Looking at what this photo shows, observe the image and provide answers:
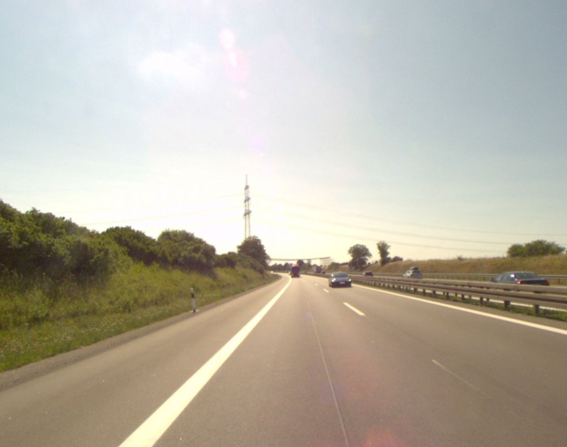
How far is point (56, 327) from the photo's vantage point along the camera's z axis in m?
13.6

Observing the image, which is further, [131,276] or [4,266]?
[131,276]

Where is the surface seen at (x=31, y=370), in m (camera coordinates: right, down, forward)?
(-5.00, 2.95, 8.59)

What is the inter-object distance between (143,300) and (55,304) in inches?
230

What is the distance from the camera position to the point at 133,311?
63.3 feet

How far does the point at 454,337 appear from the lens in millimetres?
10069

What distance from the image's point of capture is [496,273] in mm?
51473

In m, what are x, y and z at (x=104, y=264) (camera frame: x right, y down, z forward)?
(-8.90, 2.16, 22.21)

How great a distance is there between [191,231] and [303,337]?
38.0 m

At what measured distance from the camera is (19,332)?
12.1m

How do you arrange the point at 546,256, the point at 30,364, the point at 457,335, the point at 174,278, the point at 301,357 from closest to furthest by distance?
the point at 301,357 → the point at 30,364 → the point at 457,335 → the point at 174,278 → the point at 546,256

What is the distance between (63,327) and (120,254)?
1473 cm

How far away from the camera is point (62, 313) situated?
576 inches

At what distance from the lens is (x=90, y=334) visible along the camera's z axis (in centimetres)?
1275

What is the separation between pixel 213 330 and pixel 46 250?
26.2ft

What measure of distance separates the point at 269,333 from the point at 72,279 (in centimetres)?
1030

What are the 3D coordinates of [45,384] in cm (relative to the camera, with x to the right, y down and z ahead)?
(-390, 266, 706)

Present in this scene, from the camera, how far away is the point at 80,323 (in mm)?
14841

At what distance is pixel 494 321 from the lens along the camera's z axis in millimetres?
12685

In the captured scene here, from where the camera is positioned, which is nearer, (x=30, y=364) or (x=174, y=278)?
(x=30, y=364)

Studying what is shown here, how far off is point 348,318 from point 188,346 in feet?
22.0

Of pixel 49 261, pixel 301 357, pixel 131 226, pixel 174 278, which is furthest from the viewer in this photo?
pixel 131 226

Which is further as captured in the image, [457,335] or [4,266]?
[4,266]
